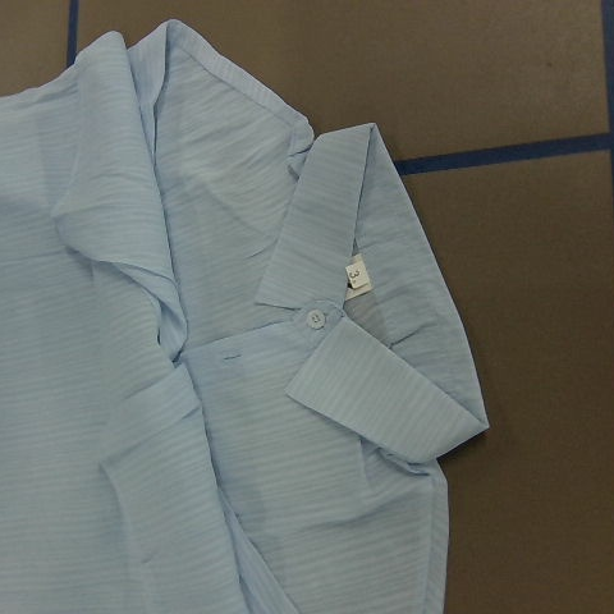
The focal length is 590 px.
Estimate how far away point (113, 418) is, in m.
0.411
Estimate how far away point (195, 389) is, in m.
0.409
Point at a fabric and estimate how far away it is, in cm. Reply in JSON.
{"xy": [189, 431], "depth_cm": 39.1}
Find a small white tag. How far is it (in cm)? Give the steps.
Pixel: (358, 274)
Endpoints: (358, 295), (360, 255)
Size in pixels = sqrt((360 - 358)^2 + (295 - 255)^2) = 40 px
Physical size: about 2.5 cm
Depth = focal length * physical size / size in pixels = 590 * 2.5 / 40 = 36.9 cm
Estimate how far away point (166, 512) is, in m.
0.383
